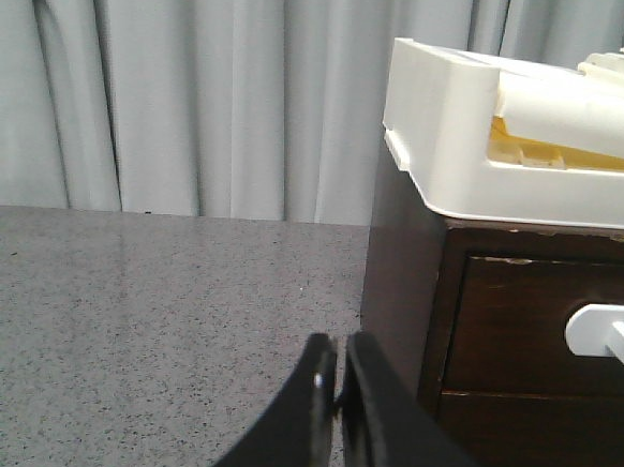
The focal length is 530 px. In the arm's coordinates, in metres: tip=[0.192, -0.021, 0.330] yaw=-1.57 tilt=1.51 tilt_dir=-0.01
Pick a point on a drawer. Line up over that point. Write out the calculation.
Drawer: at (516, 301)
Going straight down, the gripper lands: below the picture
Offset right in the picture ~ 0.095 m
Offset up in the picture ~ 0.132 m
Picture right, in the arm's axes = (cos(yaw), sin(yaw)) = (cos(-1.57), sin(-1.57)) = (0.001, -1.000)
Picture up, in the arm's axes = (-sin(yaw), cos(yaw)) = (1.000, 0.001)
Move = offset right * picture right + offset up * picture up = 0.095 * (0.001, -1.000) + 0.132 * (1.000, 0.001) = (0.132, -0.095) m
Target = tip + move = (0.192, -0.021) + (0.132, -0.095) = (0.324, -0.116) m
Distance to move = sqrt(0.132**2 + (-0.095)**2) = 0.163 m
Already lined up (within 0.02 m)? 0.163 >= 0.02, so no
